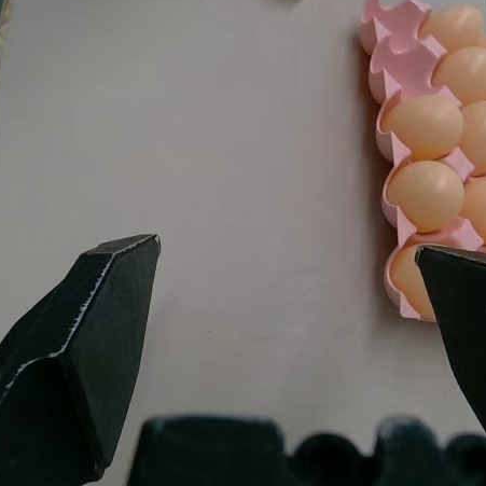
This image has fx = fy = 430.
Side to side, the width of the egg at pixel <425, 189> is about 39 millimetres.
